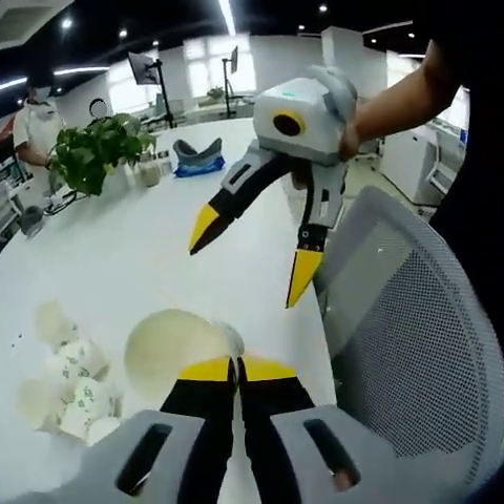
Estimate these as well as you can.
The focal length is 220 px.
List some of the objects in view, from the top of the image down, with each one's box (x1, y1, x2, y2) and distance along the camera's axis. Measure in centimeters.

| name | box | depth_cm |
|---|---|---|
| green potted plant | [198, 86, 225, 107] | 353.9 |
| green potted plant | [50, 113, 155, 195] | 50.6 |
| blue and gray object | [173, 138, 225, 177] | 70.7 |

